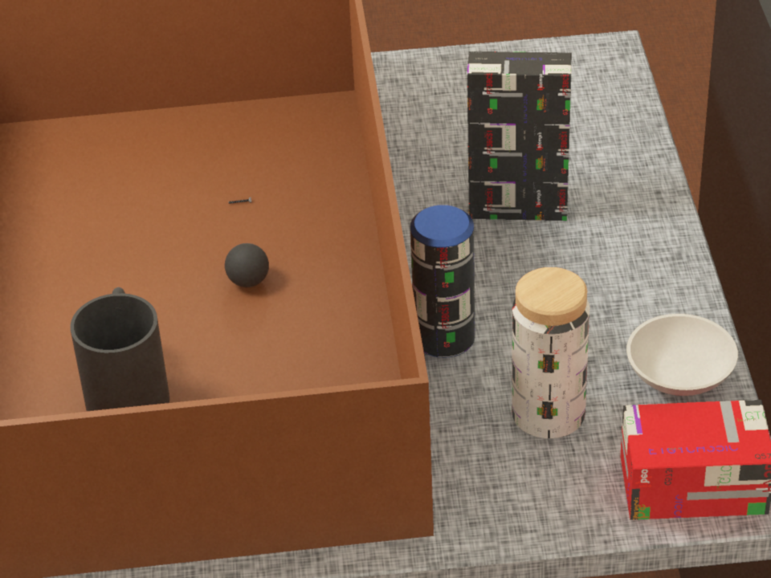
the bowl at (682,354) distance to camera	170 cm
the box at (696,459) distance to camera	153 cm
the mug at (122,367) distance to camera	161 cm
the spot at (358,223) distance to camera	184 cm
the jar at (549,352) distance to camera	156 cm
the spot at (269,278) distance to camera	179 cm
